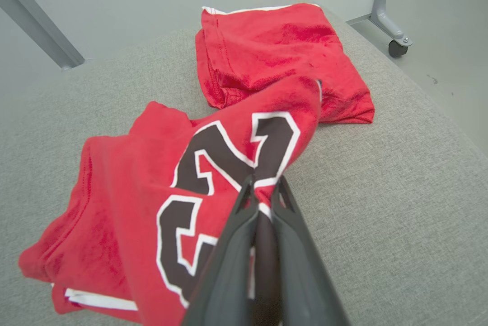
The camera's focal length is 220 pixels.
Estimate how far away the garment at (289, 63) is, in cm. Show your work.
Physical span ≈ 16.2 cm
Edges: (197, 63), (351, 63)
Span in pixels = 351 - 197 = 154 px
Depth = focal length × physical span / span in pixels = 220 × 16.2 / 154 = 23.1 cm
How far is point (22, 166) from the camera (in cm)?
23.7
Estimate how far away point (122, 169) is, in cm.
15.8
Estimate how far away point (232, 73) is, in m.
0.196
